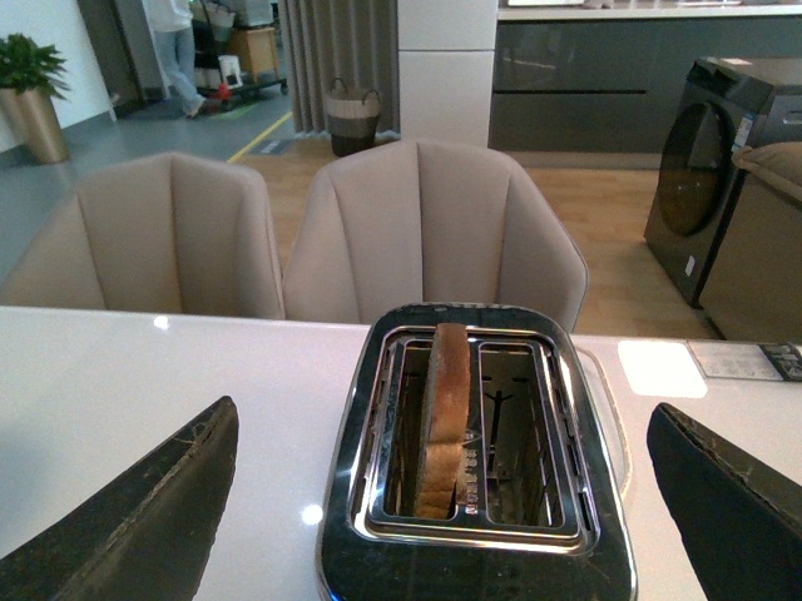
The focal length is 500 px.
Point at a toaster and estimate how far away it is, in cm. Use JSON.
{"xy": [533, 529], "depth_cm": 24.1}
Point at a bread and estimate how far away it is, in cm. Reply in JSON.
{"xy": [446, 395], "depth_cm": 26.5}
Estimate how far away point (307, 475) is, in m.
0.506
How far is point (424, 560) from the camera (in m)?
0.227
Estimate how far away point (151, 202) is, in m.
0.855
